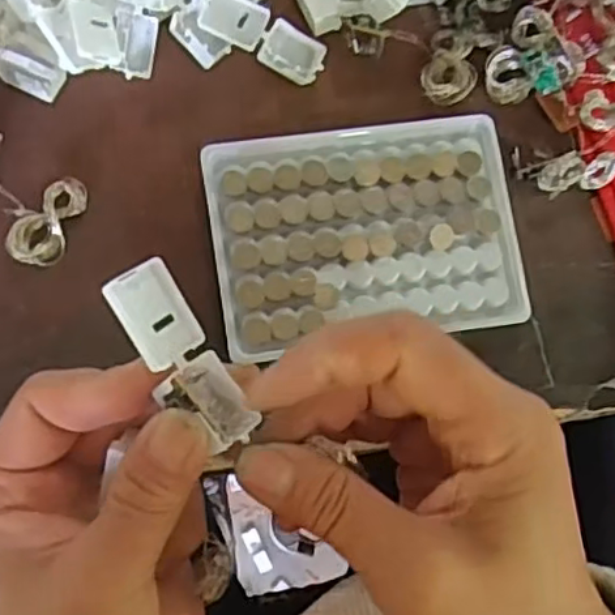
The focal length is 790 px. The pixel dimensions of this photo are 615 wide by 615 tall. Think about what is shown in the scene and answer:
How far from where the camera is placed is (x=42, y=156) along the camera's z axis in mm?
343

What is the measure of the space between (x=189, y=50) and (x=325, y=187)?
3.42 inches

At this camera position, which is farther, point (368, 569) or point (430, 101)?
point (430, 101)

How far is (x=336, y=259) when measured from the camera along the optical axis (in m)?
0.338

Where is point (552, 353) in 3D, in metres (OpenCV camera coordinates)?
(0.107, 0.020, 0.345)

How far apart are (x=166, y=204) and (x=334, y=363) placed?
0.562ft

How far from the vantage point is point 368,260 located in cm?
33.9

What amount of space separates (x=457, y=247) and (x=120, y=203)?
0.484ft

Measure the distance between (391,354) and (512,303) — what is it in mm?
159

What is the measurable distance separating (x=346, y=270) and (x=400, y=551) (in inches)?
6.22

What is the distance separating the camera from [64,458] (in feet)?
0.780

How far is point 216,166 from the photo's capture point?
34.0cm

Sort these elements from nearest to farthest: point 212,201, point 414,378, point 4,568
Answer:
point 414,378 → point 4,568 → point 212,201

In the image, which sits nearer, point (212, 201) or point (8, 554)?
point (8, 554)

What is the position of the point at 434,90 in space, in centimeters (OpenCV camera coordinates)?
(5.7, -9.8, 35.9)

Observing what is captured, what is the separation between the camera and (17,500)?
8.93 inches

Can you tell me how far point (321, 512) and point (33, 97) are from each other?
0.767 ft

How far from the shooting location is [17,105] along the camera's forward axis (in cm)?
34.5

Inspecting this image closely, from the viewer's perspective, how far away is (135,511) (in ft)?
0.696

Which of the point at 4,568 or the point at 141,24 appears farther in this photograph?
the point at 141,24

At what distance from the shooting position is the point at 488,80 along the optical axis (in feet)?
1.182

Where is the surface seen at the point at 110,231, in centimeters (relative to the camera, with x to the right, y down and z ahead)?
(-8.5, -3.3, 34.2)

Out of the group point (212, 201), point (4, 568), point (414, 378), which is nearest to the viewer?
point (414, 378)
